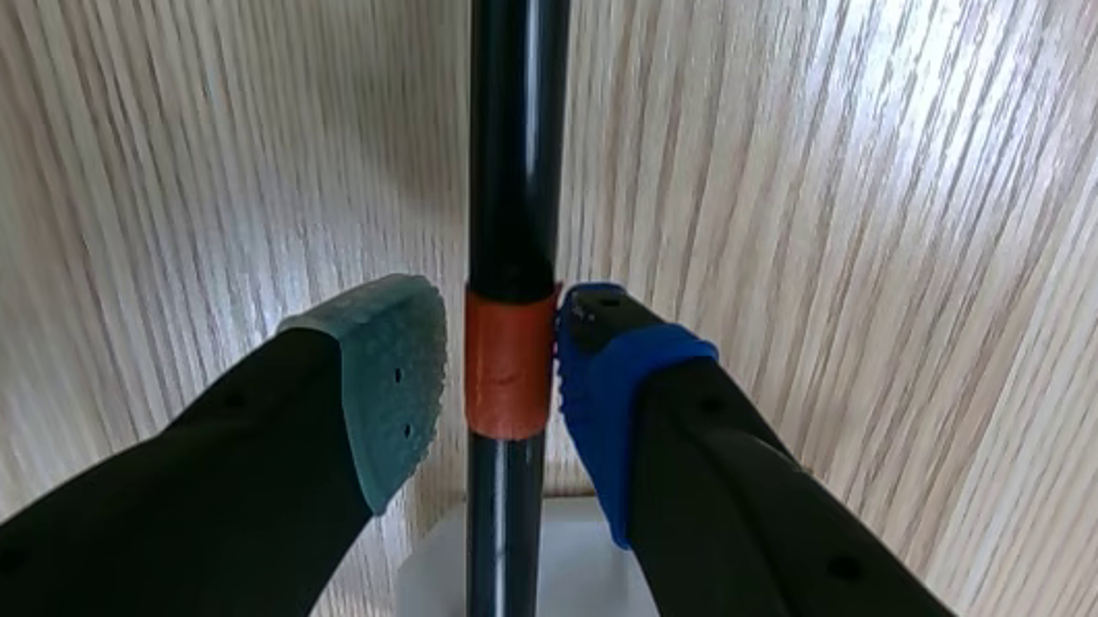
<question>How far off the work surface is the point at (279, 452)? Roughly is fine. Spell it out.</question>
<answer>five centimetres</answer>
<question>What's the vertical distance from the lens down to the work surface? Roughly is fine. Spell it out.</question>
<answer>eleven centimetres</answer>
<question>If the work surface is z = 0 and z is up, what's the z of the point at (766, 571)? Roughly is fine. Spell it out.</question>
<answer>eight centimetres</answer>
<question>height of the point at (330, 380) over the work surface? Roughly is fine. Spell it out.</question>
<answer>four centimetres</answer>
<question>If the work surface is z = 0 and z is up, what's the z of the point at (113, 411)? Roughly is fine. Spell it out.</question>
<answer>zero centimetres</answer>
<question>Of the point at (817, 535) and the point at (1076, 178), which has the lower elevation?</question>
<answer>the point at (1076, 178)</answer>
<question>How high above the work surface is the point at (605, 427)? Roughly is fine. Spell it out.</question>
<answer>five centimetres</answer>
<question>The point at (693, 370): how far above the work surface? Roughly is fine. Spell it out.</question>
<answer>five centimetres</answer>
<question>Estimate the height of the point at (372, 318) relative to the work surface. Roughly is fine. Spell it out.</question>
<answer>three centimetres</answer>
